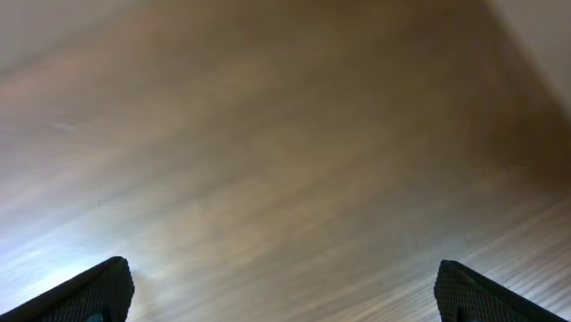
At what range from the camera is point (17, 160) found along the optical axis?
1.402ft

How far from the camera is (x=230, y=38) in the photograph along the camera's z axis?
44.3 centimetres

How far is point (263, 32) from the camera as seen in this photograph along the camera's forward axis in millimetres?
442

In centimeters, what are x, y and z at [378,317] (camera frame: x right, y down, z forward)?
(11.4, 19.1, 38.3)

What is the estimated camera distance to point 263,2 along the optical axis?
1.473ft

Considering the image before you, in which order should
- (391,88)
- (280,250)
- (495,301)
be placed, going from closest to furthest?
1. (495,301)
2. (280,250)
3. (391,88)

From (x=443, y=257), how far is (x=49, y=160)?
1.759ft

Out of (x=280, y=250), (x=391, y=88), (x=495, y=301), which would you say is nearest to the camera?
(x=495, y=301)

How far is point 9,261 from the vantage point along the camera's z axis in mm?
408

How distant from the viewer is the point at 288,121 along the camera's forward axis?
0.423 m

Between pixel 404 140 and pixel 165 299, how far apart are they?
369 millimetres

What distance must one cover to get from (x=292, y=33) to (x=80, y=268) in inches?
16.65

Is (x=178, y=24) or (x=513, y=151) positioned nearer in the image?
(x=513, y=151)

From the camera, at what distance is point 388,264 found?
392mm

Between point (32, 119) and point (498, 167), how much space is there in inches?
25.06

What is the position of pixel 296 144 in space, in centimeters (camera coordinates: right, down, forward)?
(1.5, -2.1, 41.8)

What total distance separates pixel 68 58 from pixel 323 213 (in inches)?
16.63

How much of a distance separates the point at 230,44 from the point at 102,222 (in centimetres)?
29.8

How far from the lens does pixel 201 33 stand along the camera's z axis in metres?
0.445

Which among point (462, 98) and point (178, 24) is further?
point (178, 24)

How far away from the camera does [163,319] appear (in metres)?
0.392

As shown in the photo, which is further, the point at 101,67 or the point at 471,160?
the point at 101,67

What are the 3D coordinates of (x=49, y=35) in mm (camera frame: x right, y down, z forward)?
(-320, -170, 420)
